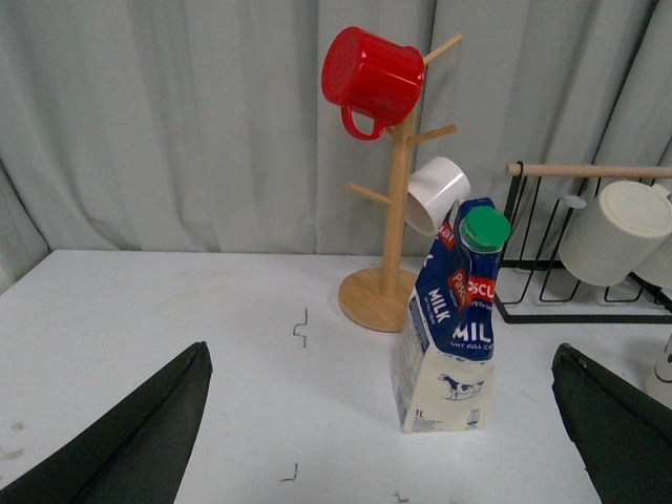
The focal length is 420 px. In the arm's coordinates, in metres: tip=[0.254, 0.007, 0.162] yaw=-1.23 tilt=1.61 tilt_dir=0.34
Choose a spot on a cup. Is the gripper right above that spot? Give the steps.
Cup: pixel (372, 76)
Where the gripper would land: below the picture
Error right in the picture: about 0.021 m
Error up in the picture: about 0.300 m
Picture right, in the arm's axes = (cos(yaw), sin(yaw)) = (cos(-1.23), sin(-1.23)) = (0.334, -0.942)
Picture up, in the arm's axes = (-sin(yaw), cos(yaw)) = (0.942, 0.334)
Move = error right * picture right + error up * picture up = 0.021 * (0.334, -0.942) + 0.300 * (0.942, 0.334) = (0.290, 0.080) m
New position = tip + move = (0.254, 0.007) + (0.290, 0.080) = (0.544, 0.087) m
Length of the move = sqrt(0.290^2 + 0.080^2) = 0.301 m
Lined up (within 0.02 m)? 0.301 >= 0.02, so no
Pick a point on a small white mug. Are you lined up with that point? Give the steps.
Small white mug: pixel (624, 225)
Where the gripper would land: below the picture
Error right in the picture: about 0.280 m
Error up in the picture: about 0.296 m
Picture right, in the arm's axes = (cos(yaw), sin(yaw)) = (cos(-1.23), sin(-1.23)) = (0.334, -0.942)
Picture up, in the arm's axes = (-sin(yaw), cos(yaw)) = (0.942, 0.334)
Move = error right * picture right + error up * picture up = 0.280 * (0.334, -0.942) + 0.296 * (0.942, 0.334) = (0.372, -0.165) m
New position = tip + move = (0.254, 0.007) + (0.372, -0.165) = (0.626, -0.158) m
Length of the move = sqrt(0.372^2 + (-0.165)^2) = 0.407 m
Lined up (within 0.02 m)? 0.407 >= 0.02, so no
